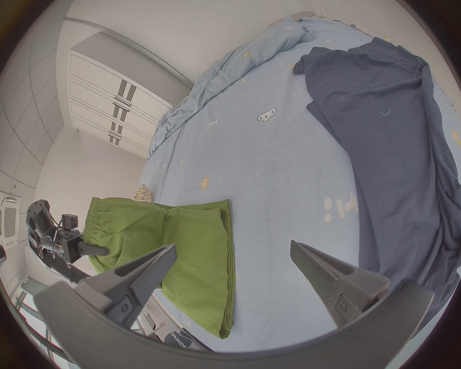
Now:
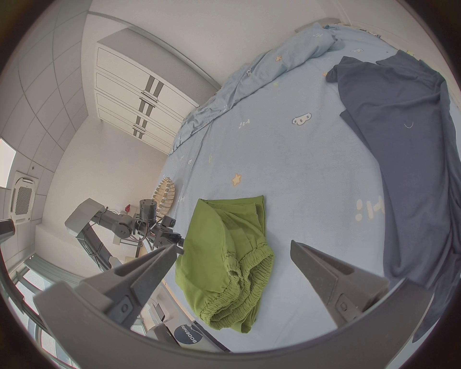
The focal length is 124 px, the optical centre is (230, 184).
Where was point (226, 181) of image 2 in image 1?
[196, 185]
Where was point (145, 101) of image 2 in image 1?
[118, 106]
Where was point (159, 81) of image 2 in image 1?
[132, 85]
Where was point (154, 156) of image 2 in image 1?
[132, 162]
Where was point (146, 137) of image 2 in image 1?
[122, 142]
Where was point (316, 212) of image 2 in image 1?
[281, 214]
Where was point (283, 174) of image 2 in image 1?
[247, 175]
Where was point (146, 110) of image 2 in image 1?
[120, 115]
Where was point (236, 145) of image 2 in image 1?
[205, 146]
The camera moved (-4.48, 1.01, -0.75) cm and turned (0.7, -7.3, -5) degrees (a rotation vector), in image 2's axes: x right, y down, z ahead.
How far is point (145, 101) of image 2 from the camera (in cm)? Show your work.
Match in image 1: (118, 106)
Lens distortion: too large to triangulate
Depth by eye ≈ 122.3 cm
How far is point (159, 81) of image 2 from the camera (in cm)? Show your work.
Match in image 1: (132, 85)
Lens distortion: too large to triangulate
Depth by eye ≈ 97.1 cm
